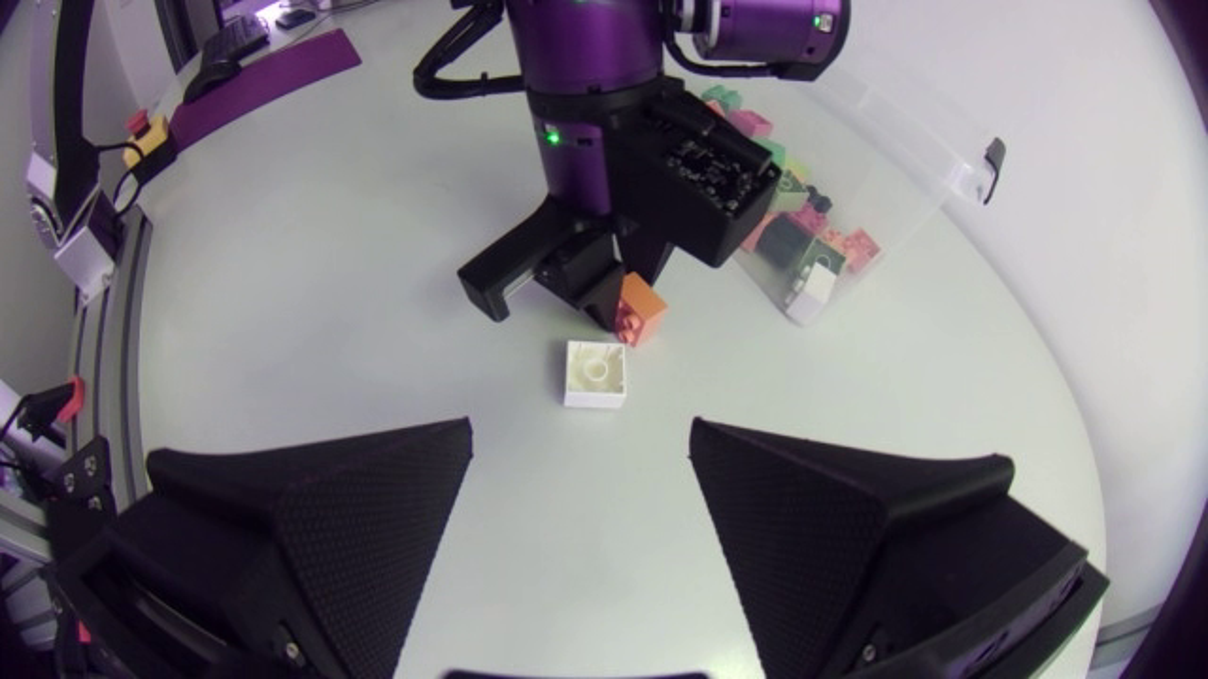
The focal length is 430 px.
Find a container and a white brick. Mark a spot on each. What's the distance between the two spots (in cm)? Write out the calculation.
Container: at (906, 189), depth ≈ 16.1 cm
White brick: at (595, 370), depth ≈ 23.7 cm
Offset across the image ≈ 17.8 cm
Depth offset = 23.7 - 16.1 = 7.6 cm
Straight-line distance = sqrt(offset across the image^2 + depth offset^2) = sqrt(17.8^2 + 7.6^2) = 19.4 cm
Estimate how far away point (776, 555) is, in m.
0.064
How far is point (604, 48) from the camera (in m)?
0.125
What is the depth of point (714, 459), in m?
0.093
